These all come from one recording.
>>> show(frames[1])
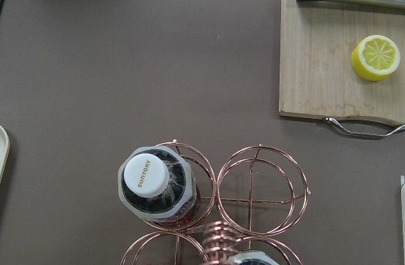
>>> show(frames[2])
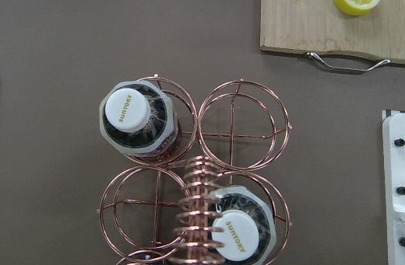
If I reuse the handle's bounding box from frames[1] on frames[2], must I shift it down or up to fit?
Up.
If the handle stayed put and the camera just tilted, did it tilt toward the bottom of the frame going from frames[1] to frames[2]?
Yes.
